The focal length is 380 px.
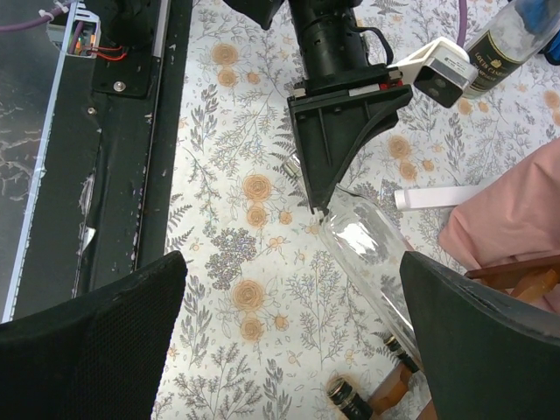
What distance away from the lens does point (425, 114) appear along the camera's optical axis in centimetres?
62.3

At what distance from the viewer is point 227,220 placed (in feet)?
1.68

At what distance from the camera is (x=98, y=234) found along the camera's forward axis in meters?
0.48

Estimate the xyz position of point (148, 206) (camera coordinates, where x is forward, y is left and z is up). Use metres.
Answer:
(0.505, 0.173, 0.005)

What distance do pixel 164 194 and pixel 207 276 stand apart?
0.12m

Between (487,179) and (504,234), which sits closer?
(504,234)

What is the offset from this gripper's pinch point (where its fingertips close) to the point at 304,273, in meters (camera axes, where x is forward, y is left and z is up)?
(0.362, -0.028, -0.066)

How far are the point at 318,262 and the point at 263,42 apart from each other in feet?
1.16

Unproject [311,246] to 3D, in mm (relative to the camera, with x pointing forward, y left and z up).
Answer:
(524, -45, -50)

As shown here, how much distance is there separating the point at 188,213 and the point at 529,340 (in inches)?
18.41

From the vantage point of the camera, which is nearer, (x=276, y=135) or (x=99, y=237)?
(x=99, y=237)

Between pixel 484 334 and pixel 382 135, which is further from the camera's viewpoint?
pixel 382 135

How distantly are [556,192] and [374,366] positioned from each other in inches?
11.90

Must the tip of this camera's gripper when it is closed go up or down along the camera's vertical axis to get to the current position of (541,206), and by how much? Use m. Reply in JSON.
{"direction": "up", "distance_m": 0.025}

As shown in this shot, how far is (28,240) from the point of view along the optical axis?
457 millimetres

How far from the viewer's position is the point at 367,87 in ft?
1.04

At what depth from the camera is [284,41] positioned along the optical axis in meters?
0.61

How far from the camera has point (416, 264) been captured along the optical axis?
13.2cm

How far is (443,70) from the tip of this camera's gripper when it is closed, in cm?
23.8

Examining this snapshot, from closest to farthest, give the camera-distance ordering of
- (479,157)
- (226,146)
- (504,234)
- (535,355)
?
(535,355) < (504,234) < (226,146) < (479,157)

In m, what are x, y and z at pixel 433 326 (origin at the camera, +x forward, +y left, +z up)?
(0.116, -0.048, -0.037)

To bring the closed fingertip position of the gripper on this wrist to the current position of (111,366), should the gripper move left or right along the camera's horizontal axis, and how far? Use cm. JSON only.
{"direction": "left", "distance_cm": 4.6}

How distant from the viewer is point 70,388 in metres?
0.08

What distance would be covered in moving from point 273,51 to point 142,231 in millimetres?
341

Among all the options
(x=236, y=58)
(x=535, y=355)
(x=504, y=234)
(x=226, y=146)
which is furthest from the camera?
(x=236, y=58)

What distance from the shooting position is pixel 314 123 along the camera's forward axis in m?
0.32

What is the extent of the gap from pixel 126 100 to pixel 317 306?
38.4cm
